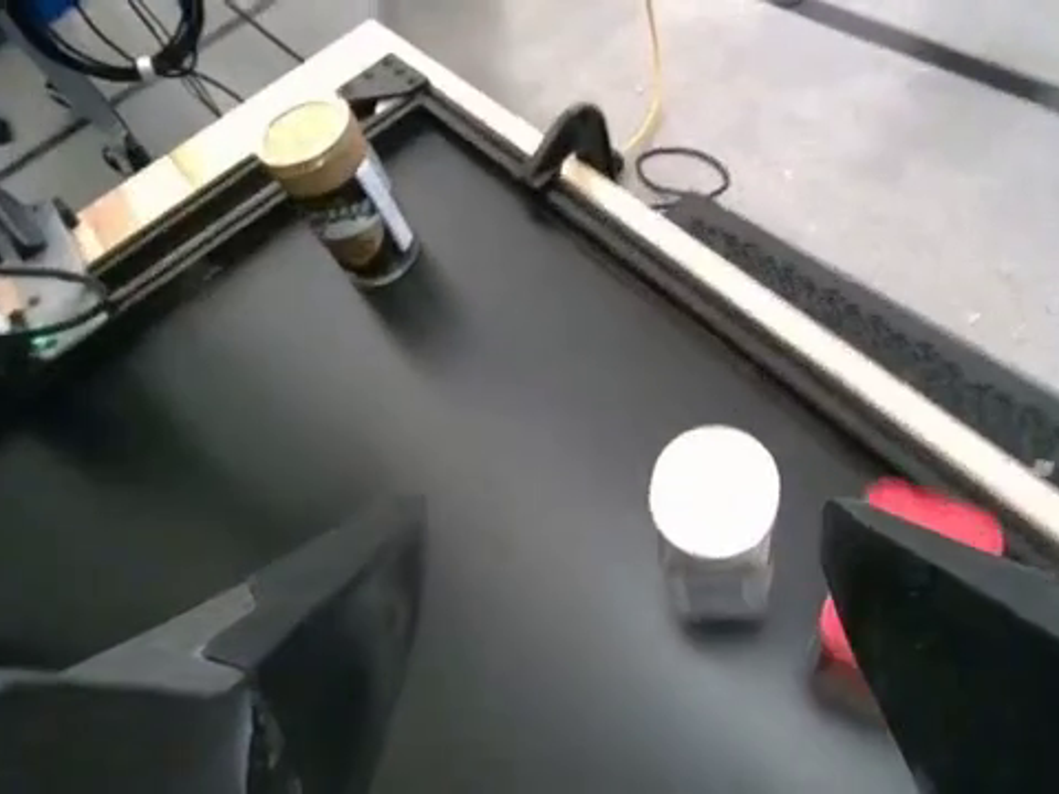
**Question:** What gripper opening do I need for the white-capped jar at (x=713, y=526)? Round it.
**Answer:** 4 cm

